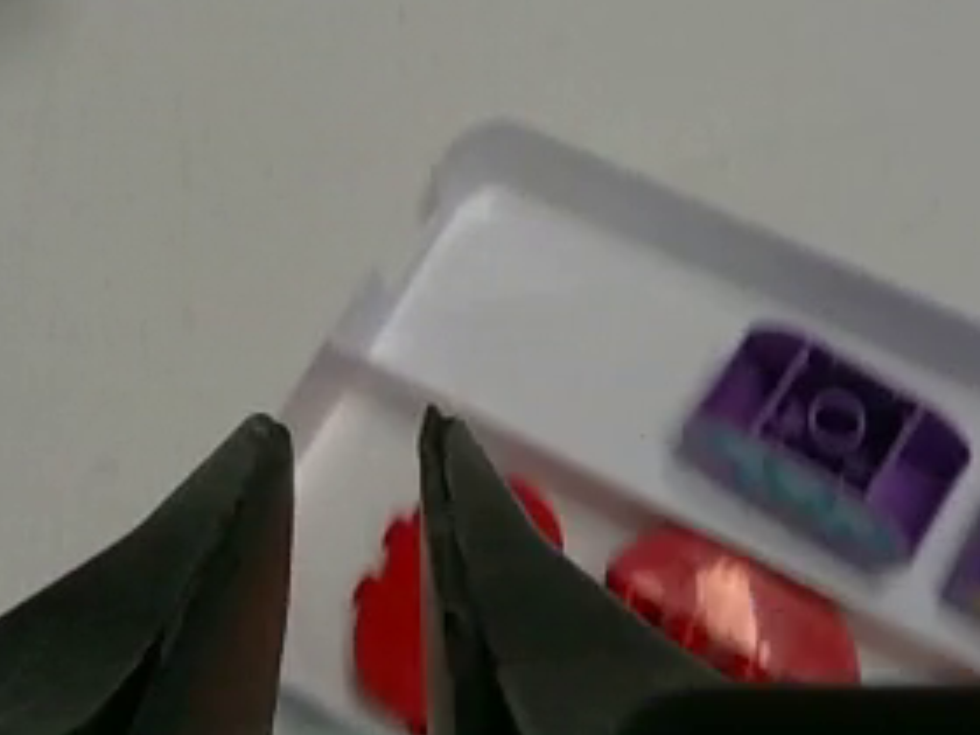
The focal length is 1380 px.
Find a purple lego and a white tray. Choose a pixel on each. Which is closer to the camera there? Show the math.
Purple lego: pixel (799, 425), depth ≈ 33.6 cm
White tray: pixel (572, 302), depth ≈ 39.1 cm
Comparison: 33.6 < 39.1
Closer to the camera: purple lego
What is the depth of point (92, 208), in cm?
42.2
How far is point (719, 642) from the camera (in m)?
0.317
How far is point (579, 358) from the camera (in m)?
0.384
